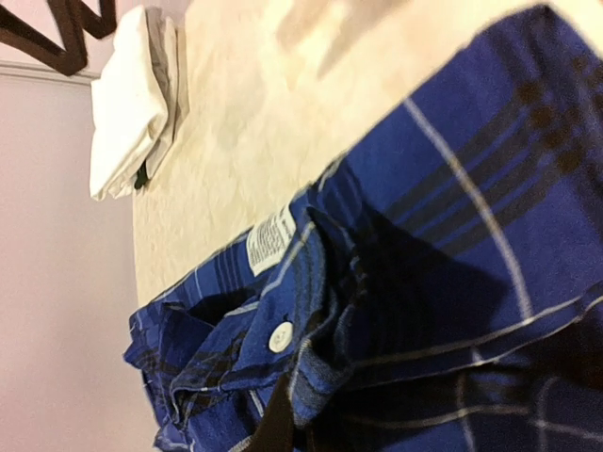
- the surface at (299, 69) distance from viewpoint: 22.2 cm
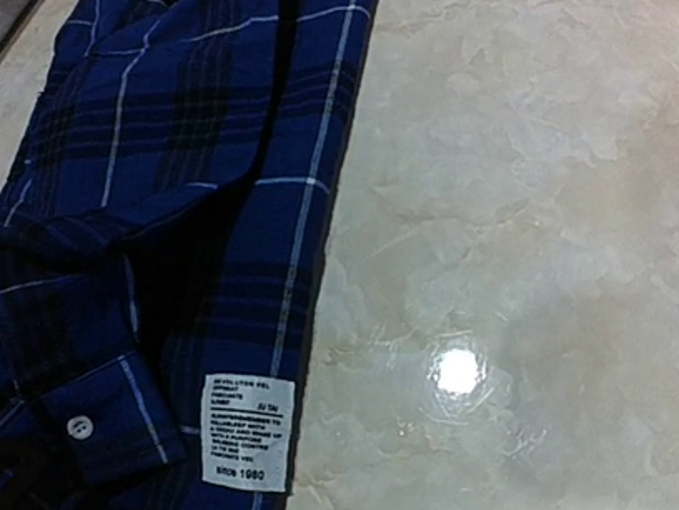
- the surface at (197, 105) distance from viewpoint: 30.8 cm
